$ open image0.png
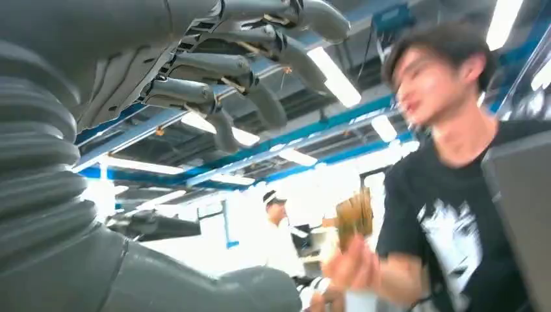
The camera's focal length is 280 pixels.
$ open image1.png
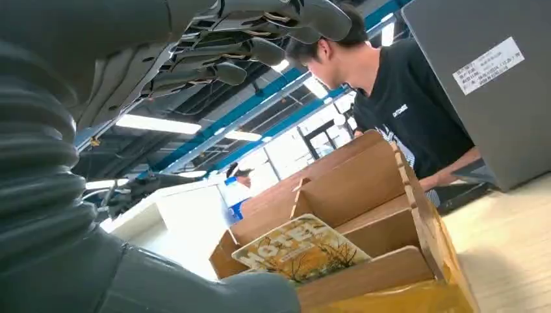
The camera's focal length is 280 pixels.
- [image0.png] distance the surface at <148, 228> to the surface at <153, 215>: 0.03 m
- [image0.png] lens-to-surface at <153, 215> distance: 0.57 m
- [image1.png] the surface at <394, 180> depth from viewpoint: 0.25 m
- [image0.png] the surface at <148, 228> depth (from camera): 0.55 m
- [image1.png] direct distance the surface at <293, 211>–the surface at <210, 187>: 0.47 m
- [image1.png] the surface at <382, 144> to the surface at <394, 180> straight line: 0.03 m
